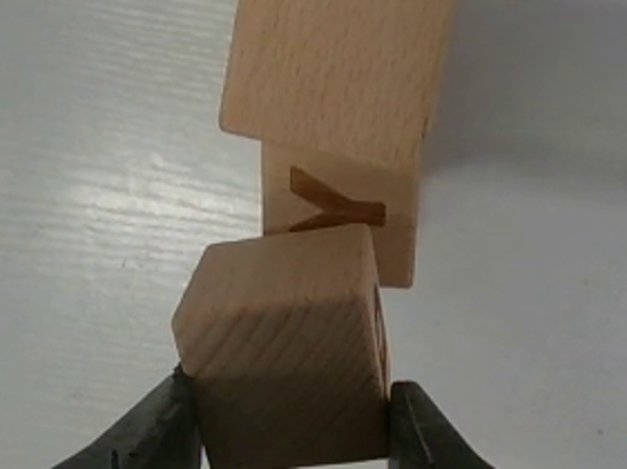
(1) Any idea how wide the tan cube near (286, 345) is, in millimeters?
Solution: 32 mm
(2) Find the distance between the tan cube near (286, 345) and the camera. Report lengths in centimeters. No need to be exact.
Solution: 13 cm
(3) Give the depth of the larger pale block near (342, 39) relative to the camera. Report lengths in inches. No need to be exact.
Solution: 5 in
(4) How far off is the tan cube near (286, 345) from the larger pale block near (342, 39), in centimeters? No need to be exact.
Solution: 5 cm
